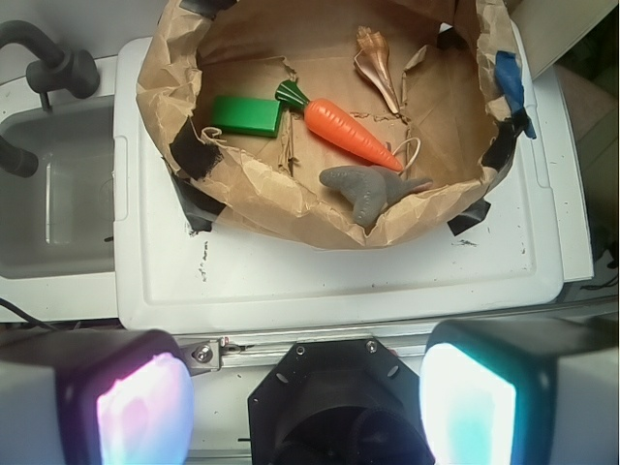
Looking through the camera, the sink at pixel (54, 189) is about 37.5 cm away.
Checking the surface at (572, 102) against the surface at (270, 49), the farther from the camera turns out to be the surface at (572, 102).
Of the surface at (16, 121) and the shell at pixel (374, 60), the lower depth value goes to the shell at pixel (374, 60).
The Euclidean distance from the shell at pixel (374, 60) to the sink at pixel (54, 189) measures 39.1 cm.
Checking the surface at (425, 310) against the surface at (65, 164), the one with less depth is the surface at (425, 310).
The distance from the surface at (425, 310) to the surface at (65, 164) is 43.7 cm.
From the surface at (270, 49) to the surface at (263, 55) it is 0.8 cm.
